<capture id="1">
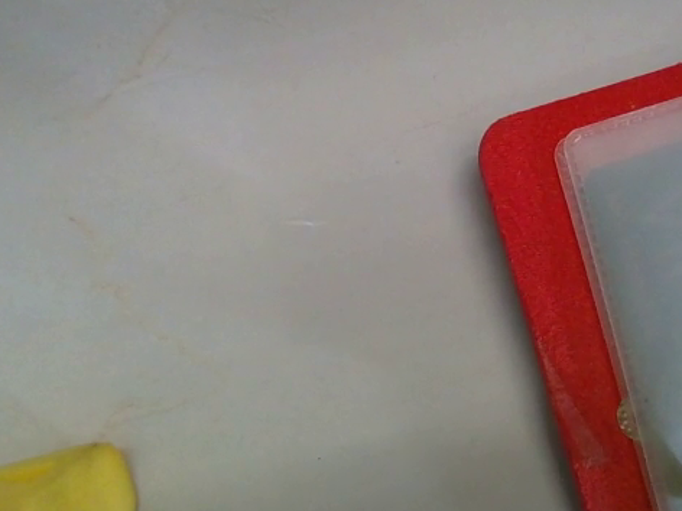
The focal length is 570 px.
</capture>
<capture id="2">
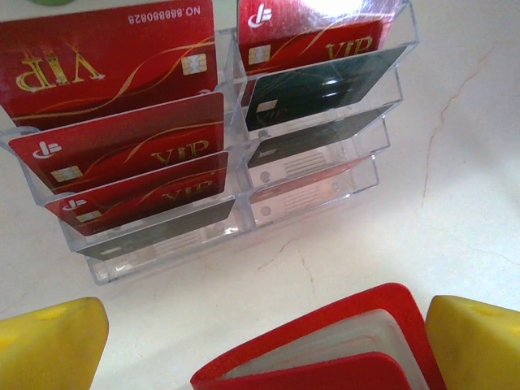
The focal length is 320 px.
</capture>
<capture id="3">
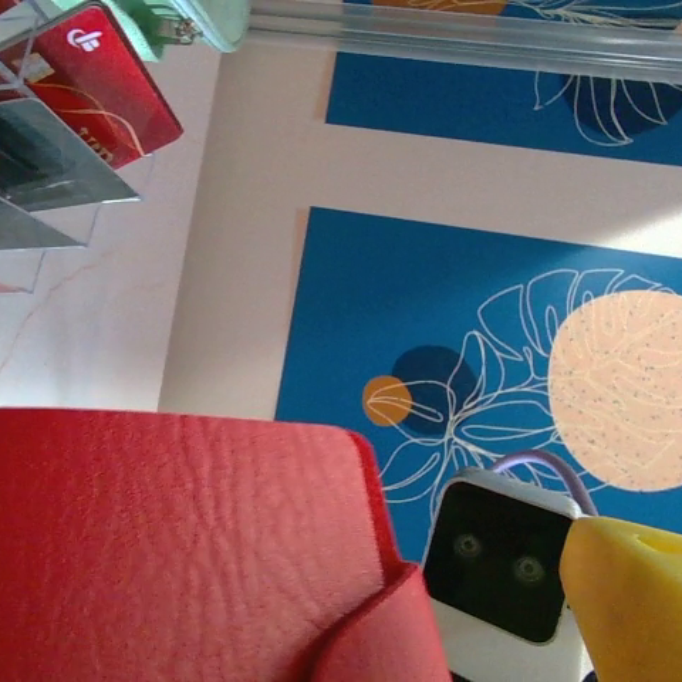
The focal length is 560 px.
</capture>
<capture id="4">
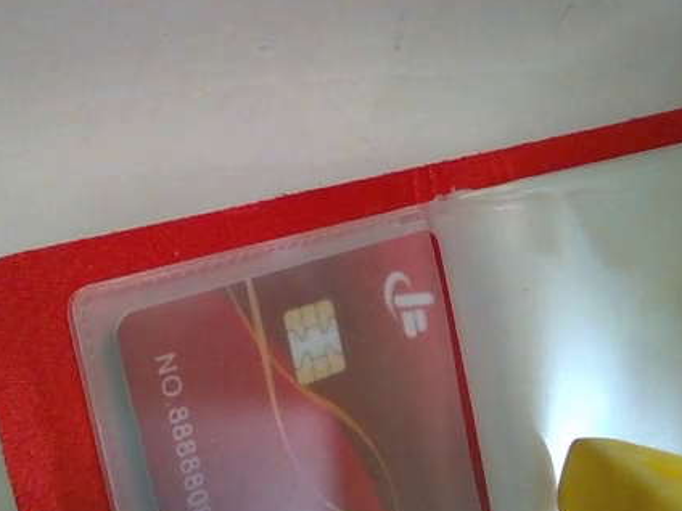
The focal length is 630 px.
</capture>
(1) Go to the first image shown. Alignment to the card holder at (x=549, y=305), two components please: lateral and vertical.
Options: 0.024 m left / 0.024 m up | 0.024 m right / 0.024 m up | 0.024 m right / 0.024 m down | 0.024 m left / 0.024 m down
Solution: 0.024 m right / 0.024 m up
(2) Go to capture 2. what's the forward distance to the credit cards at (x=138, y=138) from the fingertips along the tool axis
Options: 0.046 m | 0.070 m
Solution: 0.070 m
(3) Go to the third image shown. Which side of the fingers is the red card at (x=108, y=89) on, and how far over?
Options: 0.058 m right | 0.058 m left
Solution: 0.058 m left
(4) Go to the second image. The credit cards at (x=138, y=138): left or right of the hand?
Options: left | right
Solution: left
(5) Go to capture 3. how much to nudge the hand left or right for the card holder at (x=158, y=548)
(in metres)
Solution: 0.015 m left
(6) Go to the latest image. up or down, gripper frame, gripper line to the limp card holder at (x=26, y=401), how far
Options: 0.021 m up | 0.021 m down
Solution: 0.021 m up
